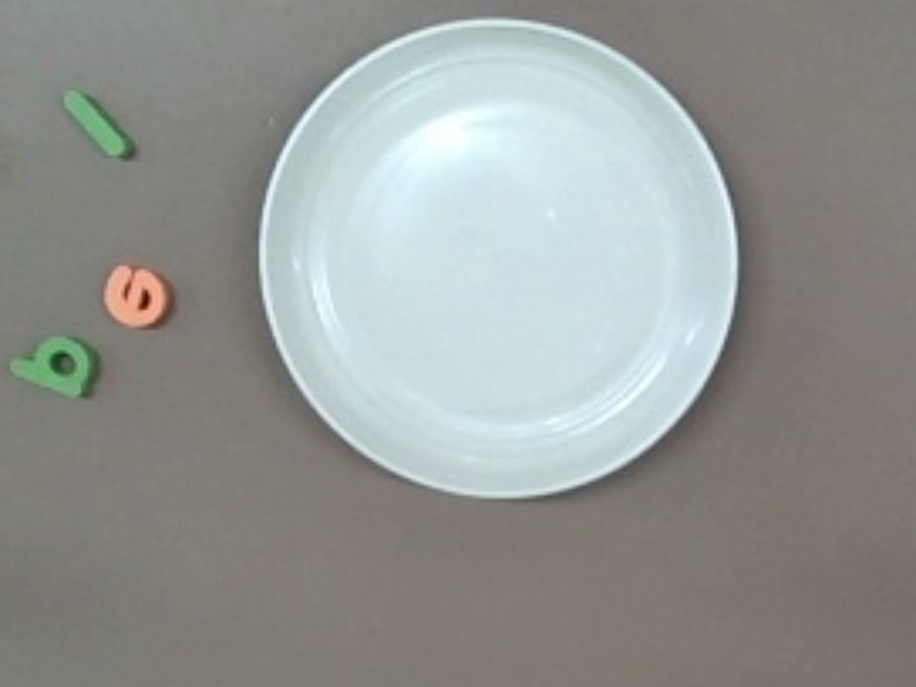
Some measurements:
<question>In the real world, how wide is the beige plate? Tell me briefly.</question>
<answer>199 millimeters, roughly.</answer>
